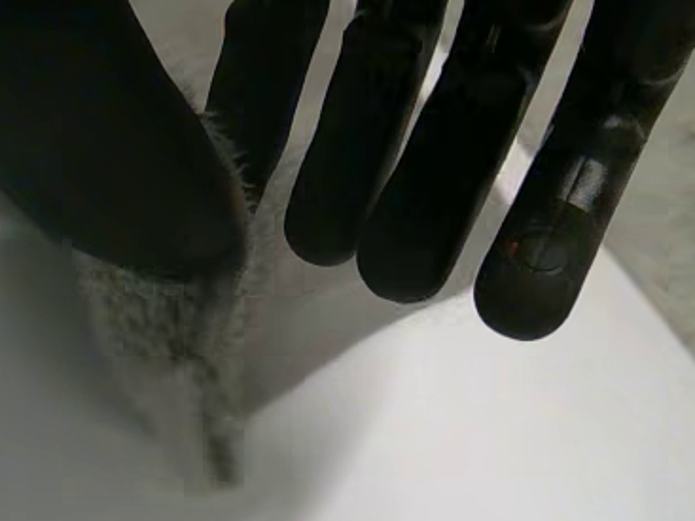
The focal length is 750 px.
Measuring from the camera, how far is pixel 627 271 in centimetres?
66.1

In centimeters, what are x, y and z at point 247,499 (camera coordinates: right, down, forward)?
(-2.4, 5.7, 17.2)

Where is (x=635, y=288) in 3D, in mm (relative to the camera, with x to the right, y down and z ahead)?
(246, 25, 656)

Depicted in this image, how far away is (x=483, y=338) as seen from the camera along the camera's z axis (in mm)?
327

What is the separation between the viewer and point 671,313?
0.654 metres

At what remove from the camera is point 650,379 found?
50.5 centimetres

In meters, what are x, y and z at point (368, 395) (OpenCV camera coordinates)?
(0.006, 0.043, 0.235)

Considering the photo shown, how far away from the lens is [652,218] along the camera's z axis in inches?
25.33

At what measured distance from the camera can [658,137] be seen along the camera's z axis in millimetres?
627

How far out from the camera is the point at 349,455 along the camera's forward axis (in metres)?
0.210

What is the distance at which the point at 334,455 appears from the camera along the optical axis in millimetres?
205

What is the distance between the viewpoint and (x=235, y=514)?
6.58 inches
